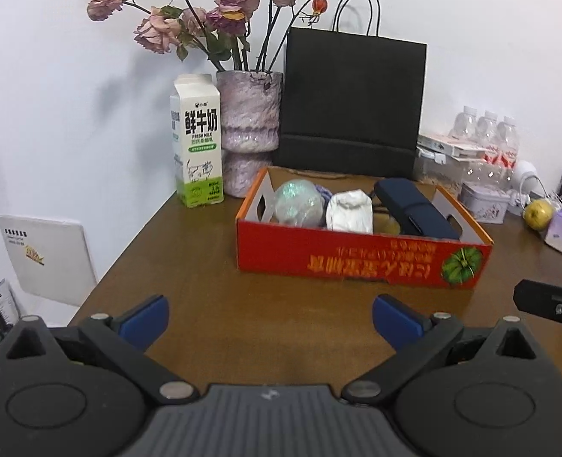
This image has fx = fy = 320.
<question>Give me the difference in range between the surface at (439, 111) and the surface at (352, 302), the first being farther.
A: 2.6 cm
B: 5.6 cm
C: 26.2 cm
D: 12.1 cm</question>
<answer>C</answer>
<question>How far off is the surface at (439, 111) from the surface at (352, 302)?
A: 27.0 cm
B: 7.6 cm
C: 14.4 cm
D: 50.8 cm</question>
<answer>D</answer>
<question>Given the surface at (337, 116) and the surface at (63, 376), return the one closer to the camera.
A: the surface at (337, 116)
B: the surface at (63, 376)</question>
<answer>B</answer>
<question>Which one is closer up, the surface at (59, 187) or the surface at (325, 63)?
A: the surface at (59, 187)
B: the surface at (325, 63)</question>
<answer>B</answer>
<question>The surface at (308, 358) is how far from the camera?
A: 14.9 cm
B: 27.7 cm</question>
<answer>B</answer>
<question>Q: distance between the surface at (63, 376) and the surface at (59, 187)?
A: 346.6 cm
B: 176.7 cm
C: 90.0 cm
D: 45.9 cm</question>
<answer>C</answer>
